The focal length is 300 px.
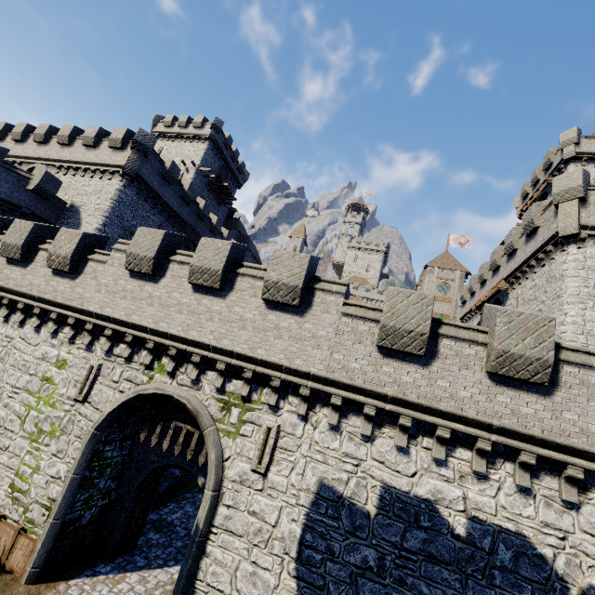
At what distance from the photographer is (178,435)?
40.9 feet

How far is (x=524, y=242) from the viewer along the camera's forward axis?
21.4 meters

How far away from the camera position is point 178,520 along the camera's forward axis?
1479 centimetres

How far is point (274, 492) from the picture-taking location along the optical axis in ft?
28.8

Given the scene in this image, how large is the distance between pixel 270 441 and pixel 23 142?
36280 mm

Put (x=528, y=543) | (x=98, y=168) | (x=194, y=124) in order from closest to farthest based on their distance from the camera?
(x=528, y=543) < (x=98, y=168) < (x=194, y=124)

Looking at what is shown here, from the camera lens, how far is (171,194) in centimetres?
2820

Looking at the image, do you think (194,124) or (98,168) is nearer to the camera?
(98,168)

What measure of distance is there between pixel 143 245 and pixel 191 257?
192cm

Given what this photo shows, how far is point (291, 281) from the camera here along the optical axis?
982cm

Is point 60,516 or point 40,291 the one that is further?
point 40,291

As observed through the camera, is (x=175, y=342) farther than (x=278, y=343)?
Yes

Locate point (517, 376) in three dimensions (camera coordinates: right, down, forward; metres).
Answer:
(5.79, 2.07, 7.84)

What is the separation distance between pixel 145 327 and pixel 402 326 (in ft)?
29.4

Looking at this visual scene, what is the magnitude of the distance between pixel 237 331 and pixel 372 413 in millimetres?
5013

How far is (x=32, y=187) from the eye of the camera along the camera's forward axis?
21.5m

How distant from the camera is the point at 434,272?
1976 inches

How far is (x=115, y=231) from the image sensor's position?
940 inches

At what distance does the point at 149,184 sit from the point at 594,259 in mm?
31177

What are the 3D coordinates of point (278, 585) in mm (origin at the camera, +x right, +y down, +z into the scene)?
(-516, 7783, 8047)

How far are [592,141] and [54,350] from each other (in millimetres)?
45662

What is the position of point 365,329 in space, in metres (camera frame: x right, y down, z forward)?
(2.15, 1.01, 9.34)

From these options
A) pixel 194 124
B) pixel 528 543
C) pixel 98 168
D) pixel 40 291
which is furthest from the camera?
pixel 194 124
